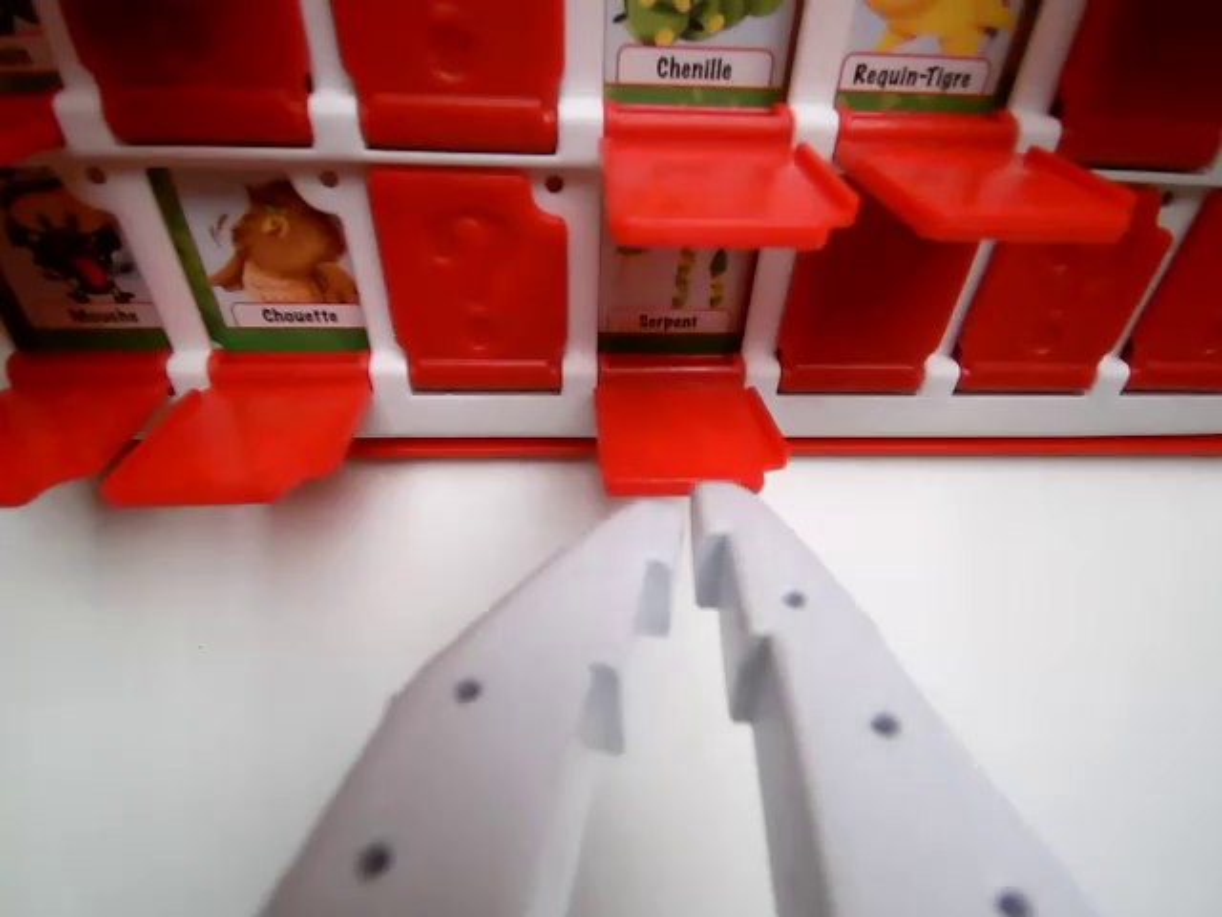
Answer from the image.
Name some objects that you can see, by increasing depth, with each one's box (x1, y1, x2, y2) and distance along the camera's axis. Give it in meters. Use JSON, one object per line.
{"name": "animal picture card", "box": [605, 0, 798, 107], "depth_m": 0.088}
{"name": "animal picture card", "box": [836, 0, 1037, 113], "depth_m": 0.092}
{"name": "animal picture card", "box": [0, 168, 168, 350], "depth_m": 0.105}
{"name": "animal picture card", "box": [149, 170, 369, 352], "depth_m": 0.106}
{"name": "animal picture card", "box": [600, 235, 756, 355], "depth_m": 0.113}

